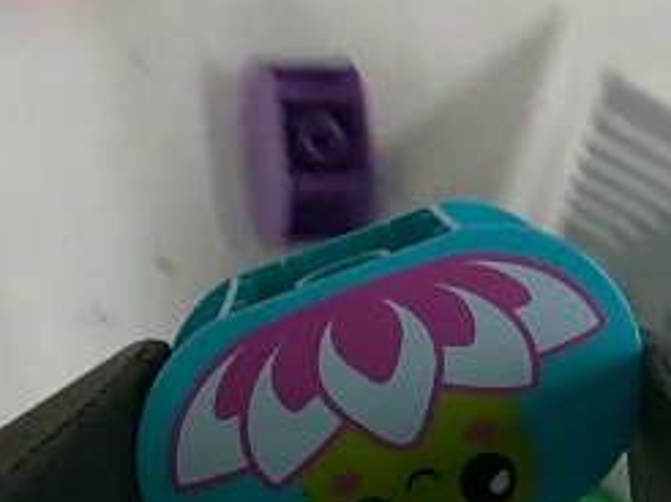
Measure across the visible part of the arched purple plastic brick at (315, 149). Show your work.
Physical size ≈ 4.3 cm
Edges: (245, 157), (373, 143)
Size in pixels = √((373 - 245)² + (157 - 143)²) = 129 px
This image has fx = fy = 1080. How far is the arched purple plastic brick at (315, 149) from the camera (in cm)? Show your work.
Depth = focal length · physical size / size in pixels = 1080 · 4.3 / 129 = 36.0 cm
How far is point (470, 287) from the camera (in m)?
0.130
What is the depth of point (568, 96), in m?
0.278
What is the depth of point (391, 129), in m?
0.400
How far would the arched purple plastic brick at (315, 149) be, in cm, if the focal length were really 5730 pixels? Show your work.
Depth = focal length · physical size / size in pixels = 5730 · 4.3 / 129 = 191.0 cm
